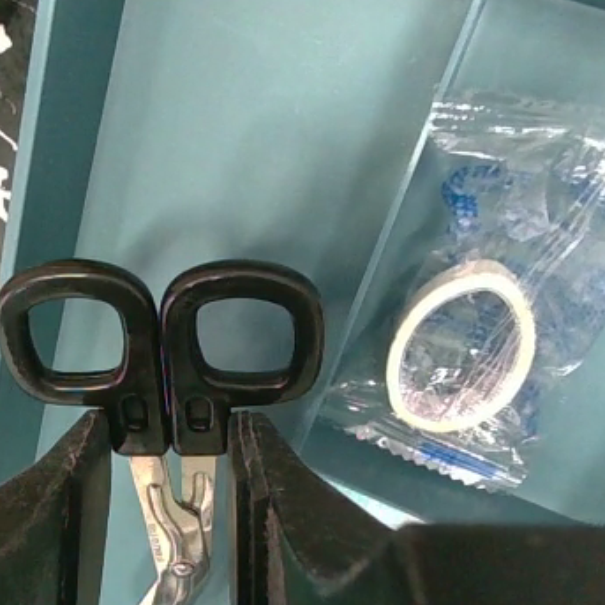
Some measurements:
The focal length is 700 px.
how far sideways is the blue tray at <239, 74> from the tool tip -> Right 1.5 centimeters.
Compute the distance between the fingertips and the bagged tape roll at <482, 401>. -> 6.6 centimeters.
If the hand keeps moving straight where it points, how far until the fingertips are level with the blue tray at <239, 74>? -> 6.0 centimeters.
